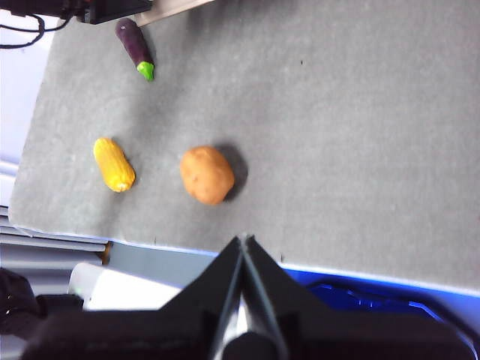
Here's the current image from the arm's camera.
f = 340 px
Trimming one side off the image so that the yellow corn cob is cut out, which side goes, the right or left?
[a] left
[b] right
[a]
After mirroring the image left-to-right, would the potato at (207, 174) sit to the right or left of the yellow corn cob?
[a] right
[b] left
[b]
